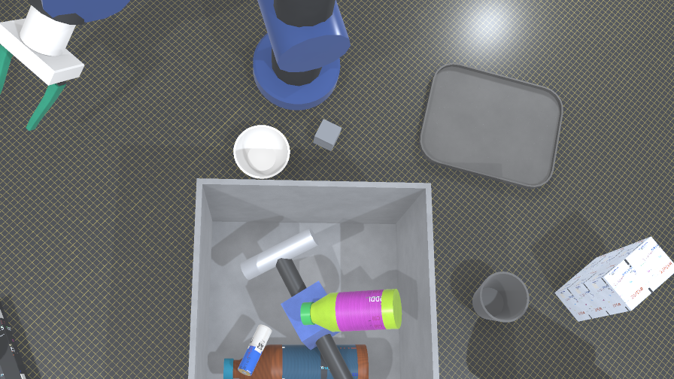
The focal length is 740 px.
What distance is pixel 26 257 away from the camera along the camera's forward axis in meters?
1.095

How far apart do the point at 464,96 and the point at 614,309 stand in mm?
420

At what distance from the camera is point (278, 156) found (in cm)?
116.8

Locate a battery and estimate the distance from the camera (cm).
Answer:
[254, 350], 102.3 cm

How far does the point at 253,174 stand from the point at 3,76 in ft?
1.247

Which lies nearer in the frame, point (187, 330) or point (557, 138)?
point (187, 330)

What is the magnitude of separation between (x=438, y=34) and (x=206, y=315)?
61.1cm

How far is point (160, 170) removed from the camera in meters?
1.150

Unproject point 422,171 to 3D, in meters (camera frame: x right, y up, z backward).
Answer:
(0.138, 0.029, -1.194)

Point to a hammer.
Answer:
(296,286)

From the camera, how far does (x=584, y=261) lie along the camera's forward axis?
1.183 meters

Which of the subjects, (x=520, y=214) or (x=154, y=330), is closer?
(x=154, y=330)

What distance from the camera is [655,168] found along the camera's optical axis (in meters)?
1.238

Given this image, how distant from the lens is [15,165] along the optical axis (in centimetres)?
112.8

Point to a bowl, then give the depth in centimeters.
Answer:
[261, 152], 117.0 centimeters

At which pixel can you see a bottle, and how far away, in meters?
(355, 310), 0.936 meters

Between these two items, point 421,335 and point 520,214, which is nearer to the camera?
point 421,335

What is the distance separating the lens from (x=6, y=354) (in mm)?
1027

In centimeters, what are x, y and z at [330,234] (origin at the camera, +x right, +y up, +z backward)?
(-1.0, -7.1, -114.8)

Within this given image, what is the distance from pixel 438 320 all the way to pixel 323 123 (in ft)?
1.161

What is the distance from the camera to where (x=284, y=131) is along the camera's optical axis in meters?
1.188
